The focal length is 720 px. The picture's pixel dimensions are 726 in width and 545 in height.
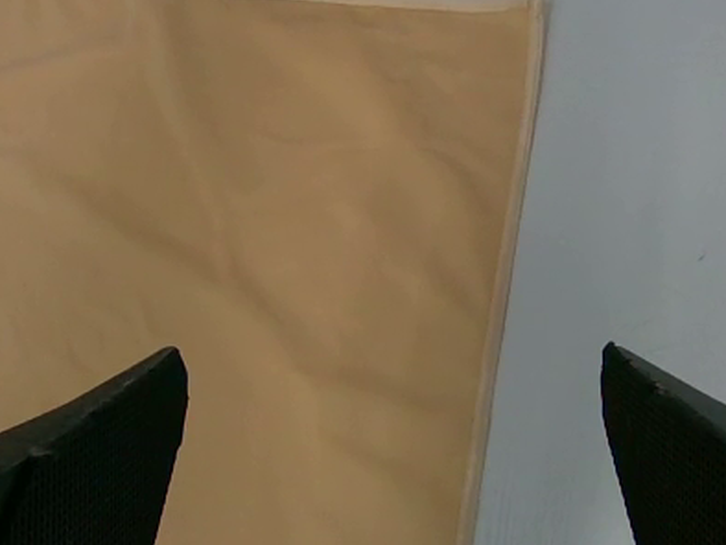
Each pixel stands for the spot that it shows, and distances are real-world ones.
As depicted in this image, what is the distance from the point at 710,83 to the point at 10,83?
44.3cm

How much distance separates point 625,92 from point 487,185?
0.300 ft

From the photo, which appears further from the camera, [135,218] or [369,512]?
[135,218]

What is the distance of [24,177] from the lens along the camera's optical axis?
0.471m

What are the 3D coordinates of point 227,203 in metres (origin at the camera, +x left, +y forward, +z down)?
(0.080, 0.430, -0.041)

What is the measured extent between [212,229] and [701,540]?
0.362 metres

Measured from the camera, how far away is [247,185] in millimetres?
430

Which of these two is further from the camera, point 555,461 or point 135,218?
point 135,218

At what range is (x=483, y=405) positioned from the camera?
0.367 meters

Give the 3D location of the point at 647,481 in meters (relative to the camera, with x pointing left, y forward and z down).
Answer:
(-0.047, 0.118, 0.035)

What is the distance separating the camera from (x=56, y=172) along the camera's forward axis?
466 millimetres

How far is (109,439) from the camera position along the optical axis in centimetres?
11.1

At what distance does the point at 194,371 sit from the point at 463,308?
0.155m

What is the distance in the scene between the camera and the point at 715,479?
93 millimetres

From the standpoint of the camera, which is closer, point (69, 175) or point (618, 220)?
point (618, 220)

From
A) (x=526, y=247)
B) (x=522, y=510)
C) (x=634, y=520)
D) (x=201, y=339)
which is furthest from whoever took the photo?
(x=201, y=339)

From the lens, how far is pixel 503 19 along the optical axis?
41.4 cm

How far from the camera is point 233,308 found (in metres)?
0.413

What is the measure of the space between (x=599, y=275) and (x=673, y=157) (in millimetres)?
75

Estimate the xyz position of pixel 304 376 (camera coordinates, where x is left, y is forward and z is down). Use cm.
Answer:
(3.1, 39.3, 5.6)

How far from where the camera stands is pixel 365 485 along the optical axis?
372mm

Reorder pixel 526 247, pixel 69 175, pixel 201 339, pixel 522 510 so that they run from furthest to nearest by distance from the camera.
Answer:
pixel 69 175, pixel 201 339, pixel 526 247, pixel 522 510

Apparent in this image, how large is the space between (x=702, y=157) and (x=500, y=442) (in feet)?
0.600
